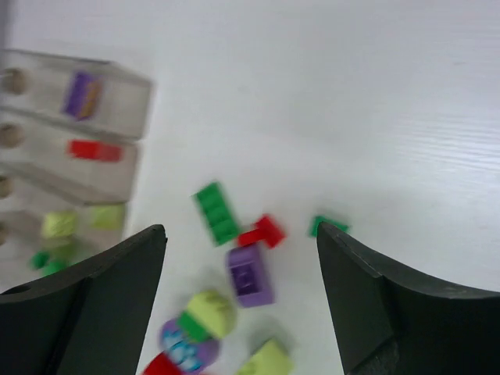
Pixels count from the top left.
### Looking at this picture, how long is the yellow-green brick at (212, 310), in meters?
about 0.05 meters

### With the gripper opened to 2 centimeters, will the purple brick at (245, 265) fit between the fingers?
no

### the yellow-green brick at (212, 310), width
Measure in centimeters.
about 4 centimeters

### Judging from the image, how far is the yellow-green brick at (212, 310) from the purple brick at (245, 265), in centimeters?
about 5 centimeters

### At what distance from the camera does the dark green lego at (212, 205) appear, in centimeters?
about 33 centimeters

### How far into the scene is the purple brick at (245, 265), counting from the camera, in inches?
about 12 inches

